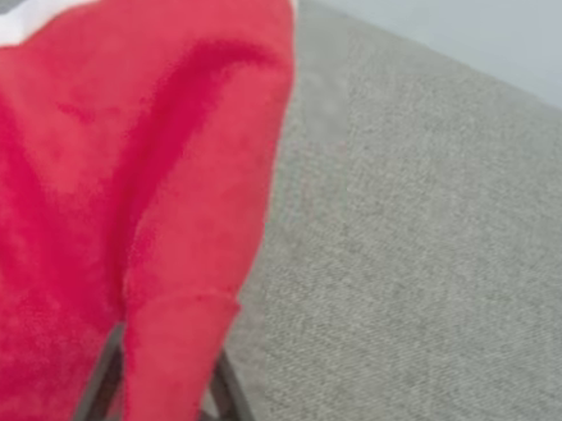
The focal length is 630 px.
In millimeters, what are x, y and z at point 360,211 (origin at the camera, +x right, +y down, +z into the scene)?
(23, 1, 196)

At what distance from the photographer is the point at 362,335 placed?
6.44 inches

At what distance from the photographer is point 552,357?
18.3 cm

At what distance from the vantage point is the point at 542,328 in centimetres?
19.0

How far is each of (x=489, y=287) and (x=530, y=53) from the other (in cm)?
30.0

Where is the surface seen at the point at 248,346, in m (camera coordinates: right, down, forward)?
(-0.008, 0.032, 0.149)

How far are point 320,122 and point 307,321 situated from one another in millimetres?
84

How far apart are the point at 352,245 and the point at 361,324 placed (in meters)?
0.027

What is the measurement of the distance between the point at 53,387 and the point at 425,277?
0.114 meters

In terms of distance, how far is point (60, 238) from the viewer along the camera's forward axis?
119 millimetres

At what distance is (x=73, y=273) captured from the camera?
118 millimetres

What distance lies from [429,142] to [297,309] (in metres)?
0.100

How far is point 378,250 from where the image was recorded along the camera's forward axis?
187mm

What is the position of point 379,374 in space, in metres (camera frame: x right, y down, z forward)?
(0.025, 0.041, 0.158)

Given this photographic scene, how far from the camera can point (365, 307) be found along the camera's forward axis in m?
0.171

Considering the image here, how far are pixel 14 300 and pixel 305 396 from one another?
0.070 metres

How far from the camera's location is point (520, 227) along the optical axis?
0.221 metres

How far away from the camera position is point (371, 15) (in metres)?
0.460
